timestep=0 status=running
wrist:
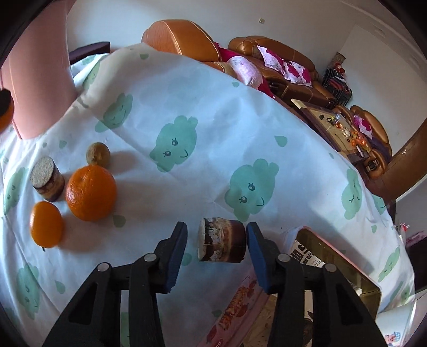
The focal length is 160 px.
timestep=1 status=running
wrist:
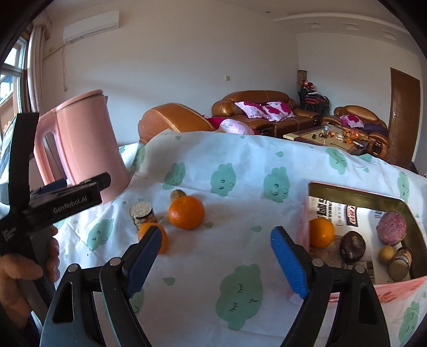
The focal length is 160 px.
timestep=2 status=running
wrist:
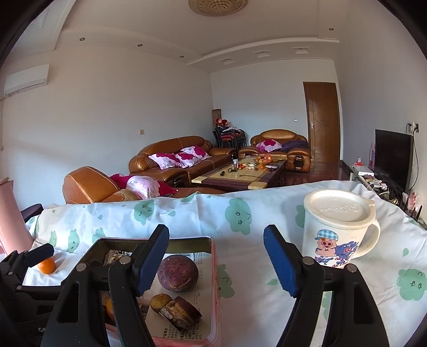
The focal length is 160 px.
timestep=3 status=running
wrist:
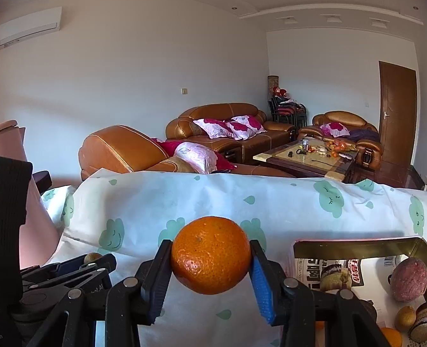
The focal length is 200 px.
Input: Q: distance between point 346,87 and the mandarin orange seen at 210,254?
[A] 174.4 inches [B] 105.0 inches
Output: [A]
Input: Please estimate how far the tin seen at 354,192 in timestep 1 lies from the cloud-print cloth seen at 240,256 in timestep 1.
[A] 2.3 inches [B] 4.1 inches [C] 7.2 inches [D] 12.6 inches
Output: [C]
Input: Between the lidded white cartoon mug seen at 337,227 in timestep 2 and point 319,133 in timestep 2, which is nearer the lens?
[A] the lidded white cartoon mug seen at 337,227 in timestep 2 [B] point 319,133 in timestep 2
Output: [A]
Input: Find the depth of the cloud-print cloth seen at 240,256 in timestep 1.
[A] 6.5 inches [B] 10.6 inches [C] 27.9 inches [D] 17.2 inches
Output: [A]
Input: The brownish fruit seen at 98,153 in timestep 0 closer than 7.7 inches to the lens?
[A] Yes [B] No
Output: [A]
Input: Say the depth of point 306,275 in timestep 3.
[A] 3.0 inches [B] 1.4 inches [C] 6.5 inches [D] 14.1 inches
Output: [C]
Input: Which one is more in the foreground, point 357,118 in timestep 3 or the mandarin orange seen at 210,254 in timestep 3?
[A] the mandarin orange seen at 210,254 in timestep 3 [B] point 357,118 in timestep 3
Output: [A]
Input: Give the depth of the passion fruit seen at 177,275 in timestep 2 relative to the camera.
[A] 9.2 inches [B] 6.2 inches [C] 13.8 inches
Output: [B]
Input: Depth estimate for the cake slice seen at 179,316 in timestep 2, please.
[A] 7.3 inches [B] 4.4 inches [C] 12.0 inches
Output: [B]
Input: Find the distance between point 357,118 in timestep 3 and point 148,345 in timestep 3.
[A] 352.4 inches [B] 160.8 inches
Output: [B]
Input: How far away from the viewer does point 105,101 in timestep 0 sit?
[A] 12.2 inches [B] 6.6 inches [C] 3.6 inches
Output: [B]
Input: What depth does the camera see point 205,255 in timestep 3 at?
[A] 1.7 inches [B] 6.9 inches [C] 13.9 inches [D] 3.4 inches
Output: [D]
